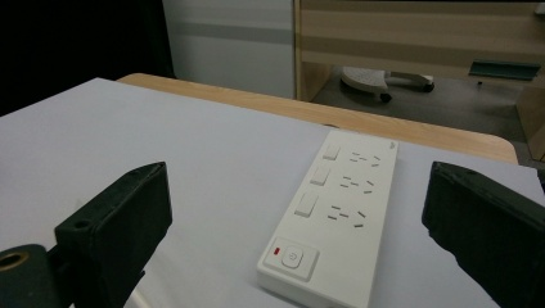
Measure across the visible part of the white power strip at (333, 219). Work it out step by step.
Actual size ~ 8.3 cm
Endpoints: (287, 211), (382, 229)
Size in the image = sqrt((382 - 287)**2 + (229 - 211)**2) = 97 px
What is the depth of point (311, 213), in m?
0.255
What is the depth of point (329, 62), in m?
1.483
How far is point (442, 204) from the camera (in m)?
0.083
